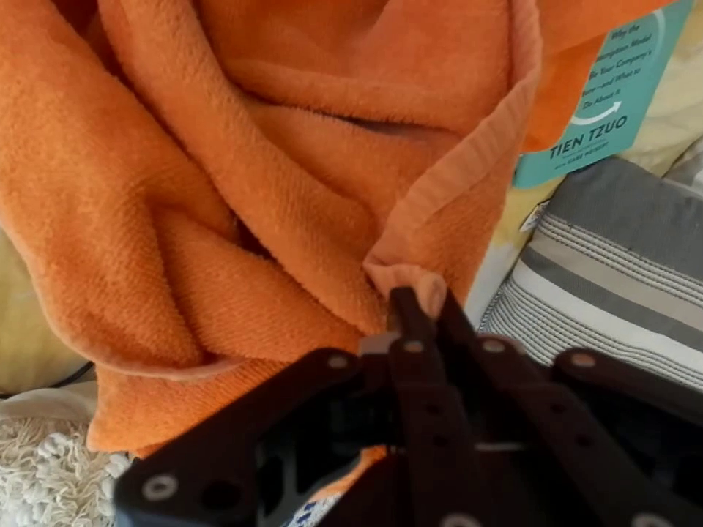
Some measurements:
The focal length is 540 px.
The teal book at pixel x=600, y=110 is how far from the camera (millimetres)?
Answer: It's about 555 millimetres away.
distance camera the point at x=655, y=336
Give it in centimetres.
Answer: Depth: 63.9 centimetres.
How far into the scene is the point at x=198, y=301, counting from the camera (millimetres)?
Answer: 168 millimetres, roughly.
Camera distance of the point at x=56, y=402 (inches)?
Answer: 16.5 inches from the camera.
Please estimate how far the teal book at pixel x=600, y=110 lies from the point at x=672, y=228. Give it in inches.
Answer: I get 6.6 inches.
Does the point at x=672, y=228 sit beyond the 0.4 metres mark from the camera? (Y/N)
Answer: Y
